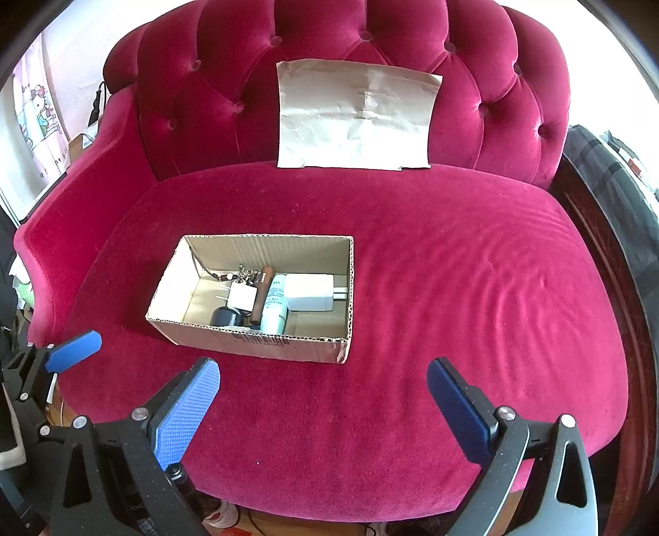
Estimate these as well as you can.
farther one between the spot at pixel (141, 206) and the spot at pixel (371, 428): spot at pixel (141, 206)
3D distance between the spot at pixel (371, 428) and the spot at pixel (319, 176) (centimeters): 40
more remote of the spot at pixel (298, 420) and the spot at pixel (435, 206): spot at pixel (435, 206)
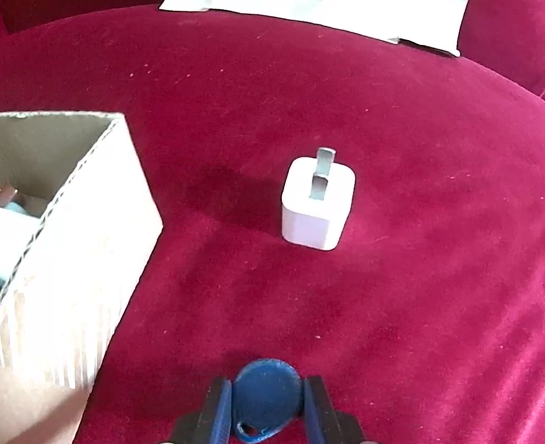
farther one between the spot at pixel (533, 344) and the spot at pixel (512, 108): spot at pixel (512, 108)
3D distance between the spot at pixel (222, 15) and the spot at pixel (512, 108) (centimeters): 28
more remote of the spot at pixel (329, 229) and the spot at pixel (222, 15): spot at pixel (222, 15)
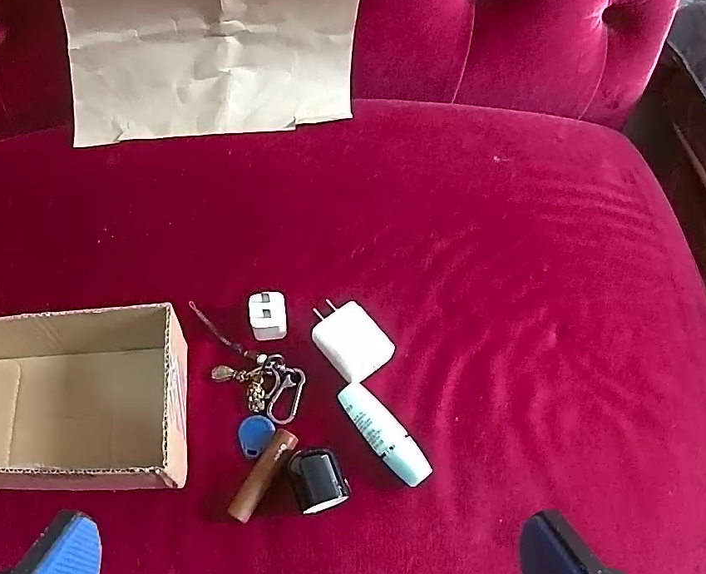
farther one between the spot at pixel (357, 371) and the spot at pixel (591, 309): spot at pixel (591, 309)
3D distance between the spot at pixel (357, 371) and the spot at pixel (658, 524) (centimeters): 30
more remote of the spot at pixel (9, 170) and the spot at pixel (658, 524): spot at pixel (9, 170)
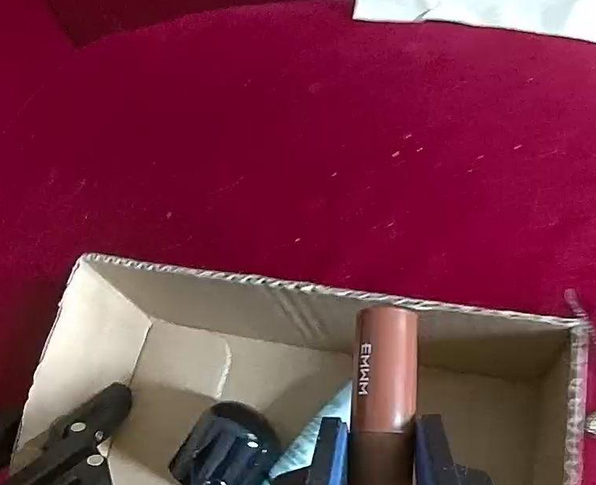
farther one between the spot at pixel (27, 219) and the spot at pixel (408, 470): spot at pixel (27, 219)
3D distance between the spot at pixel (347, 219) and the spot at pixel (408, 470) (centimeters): 17
